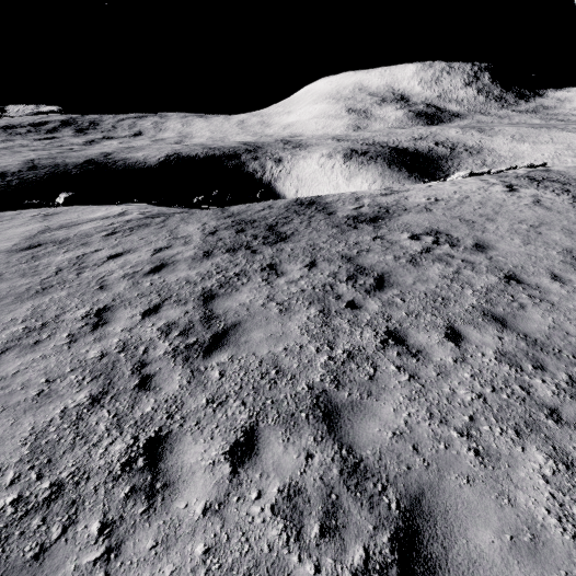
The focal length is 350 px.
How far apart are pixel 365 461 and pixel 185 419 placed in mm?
2262

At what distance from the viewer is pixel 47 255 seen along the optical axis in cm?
1055

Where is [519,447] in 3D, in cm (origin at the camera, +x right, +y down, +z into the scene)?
(266, 183, 406)

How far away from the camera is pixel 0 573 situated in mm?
3018

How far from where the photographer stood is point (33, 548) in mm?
3203

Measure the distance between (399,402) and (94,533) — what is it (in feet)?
12.0

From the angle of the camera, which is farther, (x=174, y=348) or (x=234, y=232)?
(x=234, y=232)

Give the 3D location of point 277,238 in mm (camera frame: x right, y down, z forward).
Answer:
(-346, -1658, 11548)

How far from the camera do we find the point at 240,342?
6.13 metres

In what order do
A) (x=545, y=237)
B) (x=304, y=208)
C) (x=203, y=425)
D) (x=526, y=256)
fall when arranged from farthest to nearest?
(x=304, y=208) > (x=545, y=237) > (x=526, y=256) > (x=203, y=425)

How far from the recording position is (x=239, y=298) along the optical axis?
301 inches

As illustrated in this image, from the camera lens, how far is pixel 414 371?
5.31m

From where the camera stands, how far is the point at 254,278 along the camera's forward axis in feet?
28.2

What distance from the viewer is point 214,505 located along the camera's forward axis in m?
3.51

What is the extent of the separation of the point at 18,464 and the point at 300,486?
10.4ft

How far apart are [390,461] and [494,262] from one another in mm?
7265

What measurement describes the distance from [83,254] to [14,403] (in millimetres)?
6663

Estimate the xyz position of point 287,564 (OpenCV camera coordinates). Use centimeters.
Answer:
(-1, 235, 304)

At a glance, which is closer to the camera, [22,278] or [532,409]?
[532,409]

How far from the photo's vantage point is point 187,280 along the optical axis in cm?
858

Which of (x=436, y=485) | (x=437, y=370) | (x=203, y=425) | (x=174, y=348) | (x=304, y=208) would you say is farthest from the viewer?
(x=304, y=208)

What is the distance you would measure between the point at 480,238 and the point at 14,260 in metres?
14.1

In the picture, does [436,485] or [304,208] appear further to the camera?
[304,208]
